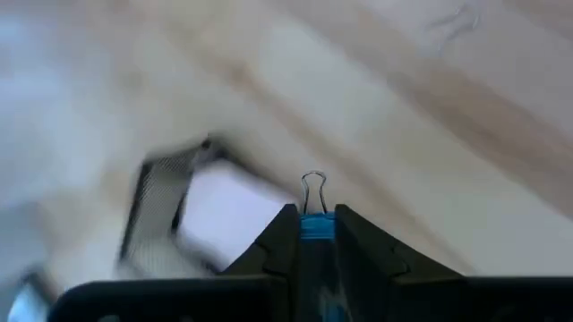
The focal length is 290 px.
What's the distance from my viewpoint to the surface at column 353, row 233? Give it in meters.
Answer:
0.080 meters
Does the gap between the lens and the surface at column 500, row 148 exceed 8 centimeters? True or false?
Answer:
True
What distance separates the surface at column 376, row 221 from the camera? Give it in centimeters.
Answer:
14.4 centimeters
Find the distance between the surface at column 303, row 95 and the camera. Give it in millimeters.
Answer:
144 millimeters
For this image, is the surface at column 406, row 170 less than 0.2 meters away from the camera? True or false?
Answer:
True
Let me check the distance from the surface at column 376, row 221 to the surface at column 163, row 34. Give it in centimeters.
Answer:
16.6 centimeters
